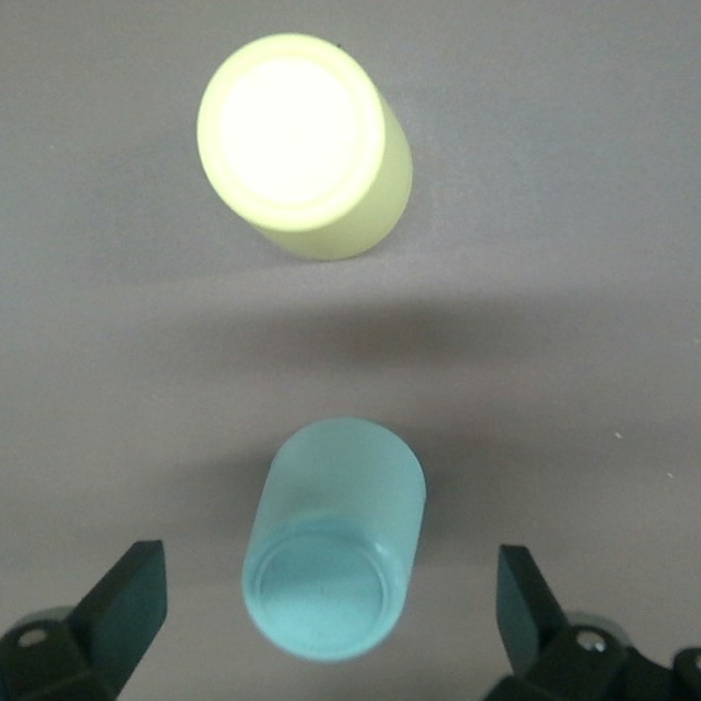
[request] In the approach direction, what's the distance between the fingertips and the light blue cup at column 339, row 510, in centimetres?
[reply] Roughly 2.9 centimetres ahead of the tips.
